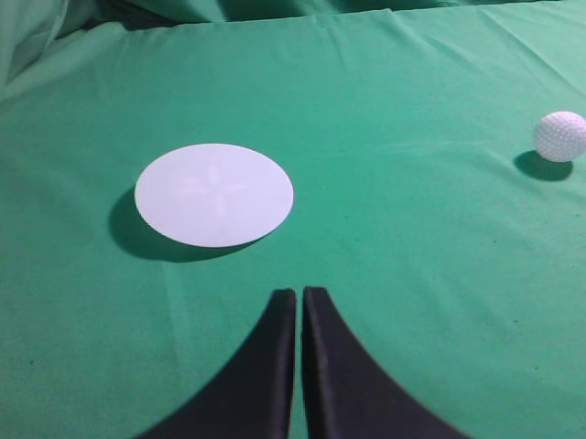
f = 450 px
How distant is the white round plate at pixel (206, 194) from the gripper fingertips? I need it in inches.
That's about 9.5 in.
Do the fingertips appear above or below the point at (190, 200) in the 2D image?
In the 2D image, the fingertips are below the point at (190, 200).
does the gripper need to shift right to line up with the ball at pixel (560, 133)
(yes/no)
yes
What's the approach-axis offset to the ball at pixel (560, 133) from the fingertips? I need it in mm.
247 mm ahead.
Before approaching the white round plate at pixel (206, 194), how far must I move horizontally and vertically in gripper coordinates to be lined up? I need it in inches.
Shift 2.8 in to the left and 1.8 in down.
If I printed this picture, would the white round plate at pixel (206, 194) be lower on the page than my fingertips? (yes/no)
No.
